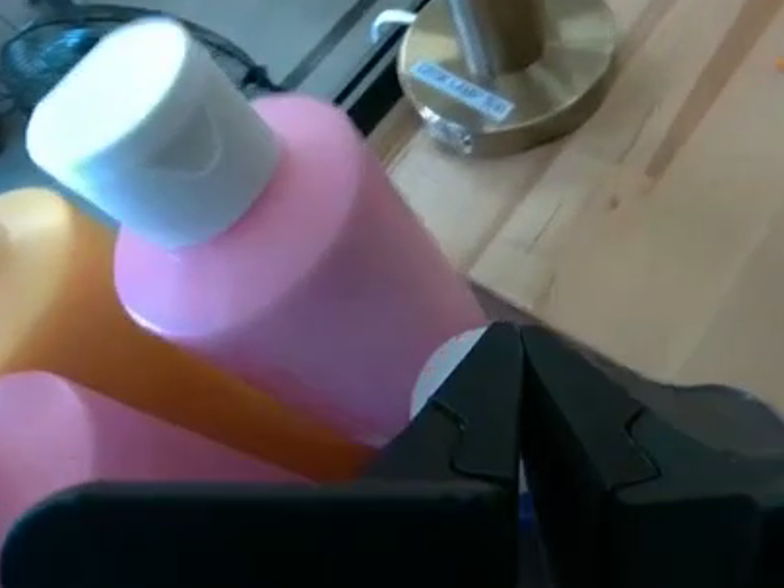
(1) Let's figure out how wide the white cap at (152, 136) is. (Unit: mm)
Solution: About 31 millimeters.
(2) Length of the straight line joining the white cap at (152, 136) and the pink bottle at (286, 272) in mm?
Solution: About 28 millimeters.
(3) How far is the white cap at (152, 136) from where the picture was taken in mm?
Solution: About 81 millimeters.
